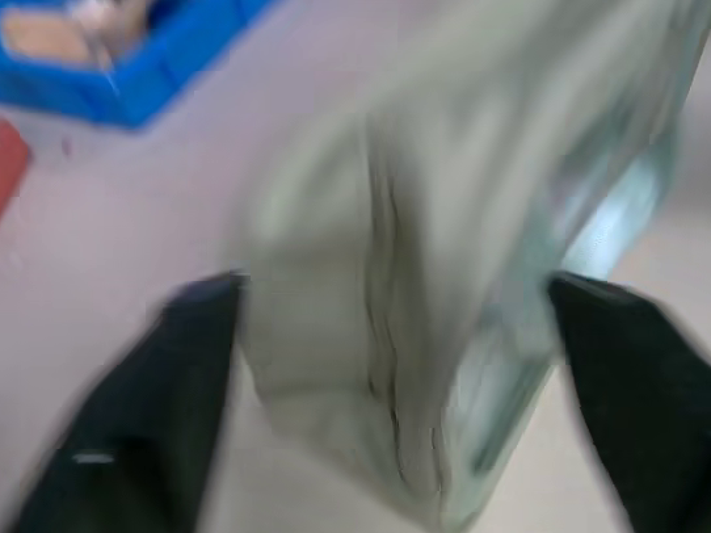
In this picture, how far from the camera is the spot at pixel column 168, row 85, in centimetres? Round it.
43 cm or so.
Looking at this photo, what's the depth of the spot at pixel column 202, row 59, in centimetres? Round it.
I'd estimate 46 cm.
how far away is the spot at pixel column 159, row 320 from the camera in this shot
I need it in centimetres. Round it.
That's 9 cm.
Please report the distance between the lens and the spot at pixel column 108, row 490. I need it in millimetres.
62 mm from the camera.
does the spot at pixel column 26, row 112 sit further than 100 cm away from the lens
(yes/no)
No
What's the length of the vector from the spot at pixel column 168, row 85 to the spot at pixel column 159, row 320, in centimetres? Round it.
Best guess: 40 cm.
